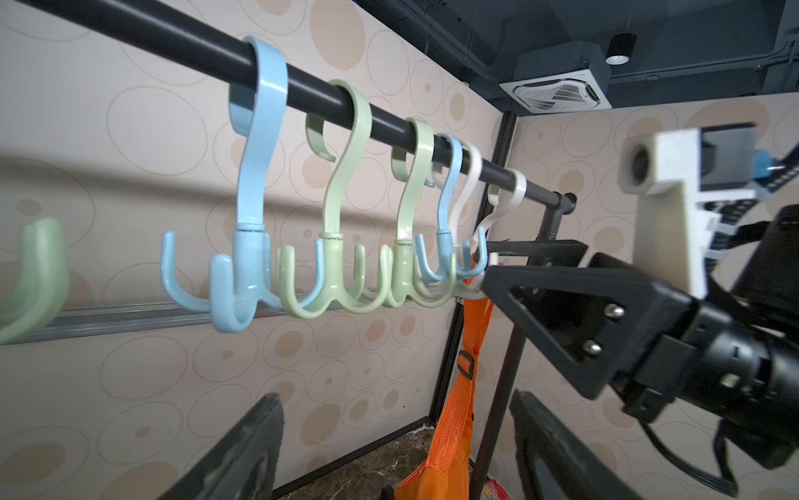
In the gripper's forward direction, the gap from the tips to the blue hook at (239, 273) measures 4 cm.
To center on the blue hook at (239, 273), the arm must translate left.
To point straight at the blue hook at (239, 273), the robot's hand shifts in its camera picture up.
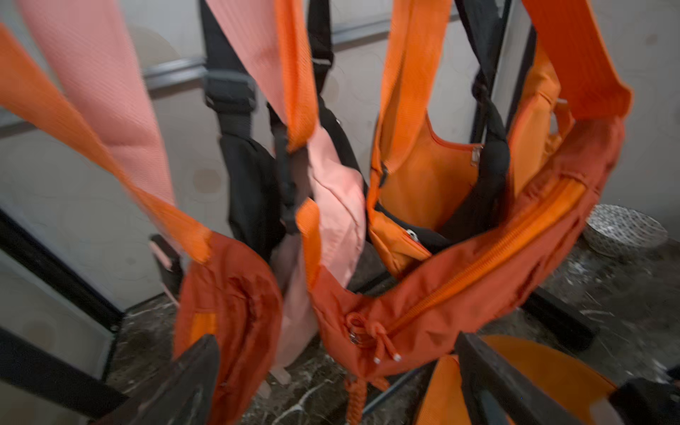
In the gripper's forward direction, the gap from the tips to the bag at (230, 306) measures 8 cm.
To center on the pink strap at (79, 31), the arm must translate left.
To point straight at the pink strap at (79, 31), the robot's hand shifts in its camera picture up.
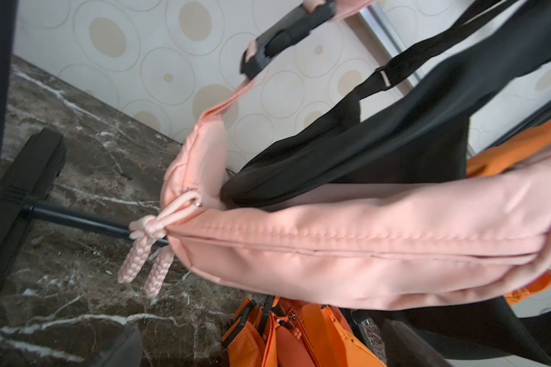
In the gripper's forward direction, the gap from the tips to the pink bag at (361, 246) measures 4 cm.
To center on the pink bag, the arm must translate right.
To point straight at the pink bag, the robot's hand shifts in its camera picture up.
